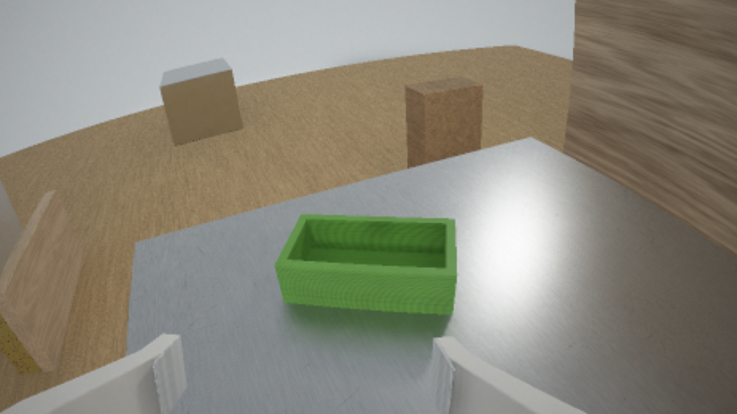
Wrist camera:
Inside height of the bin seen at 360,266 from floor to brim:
3.7 cm
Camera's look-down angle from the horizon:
31°
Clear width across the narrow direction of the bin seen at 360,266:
6.6 cm
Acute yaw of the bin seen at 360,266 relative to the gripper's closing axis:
13°
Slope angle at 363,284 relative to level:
90°
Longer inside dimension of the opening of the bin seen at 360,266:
13.9 cm
